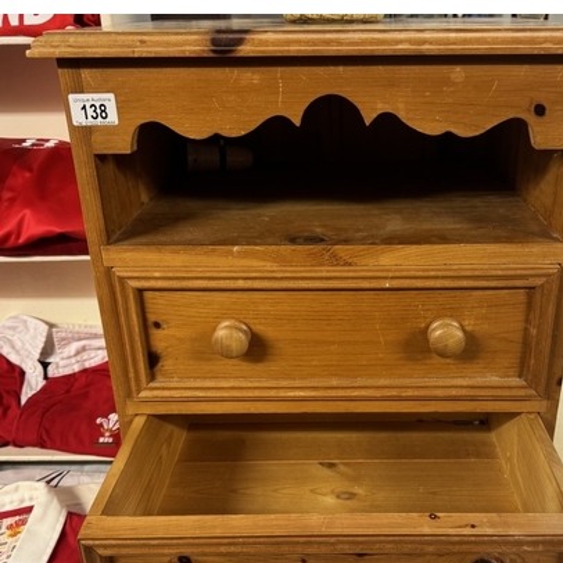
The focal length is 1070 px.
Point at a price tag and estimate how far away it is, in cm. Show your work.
Position in the image: (93, 108)
Edges: (70, 107), (117, 111)
Apparent size = √((117 − 70)² + (111 − 107)²) = 47 px
Real size ≈ 3.9 cm
Distance from the camera = focal length × real size ÷ apparent size = 1070 × 3.9 ÷ 47 = 88.8 cm
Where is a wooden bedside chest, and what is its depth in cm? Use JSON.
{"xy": [334, 332], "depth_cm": 95.3}
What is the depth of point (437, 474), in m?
1.054
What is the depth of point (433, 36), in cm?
85.1
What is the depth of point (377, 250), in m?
0.914
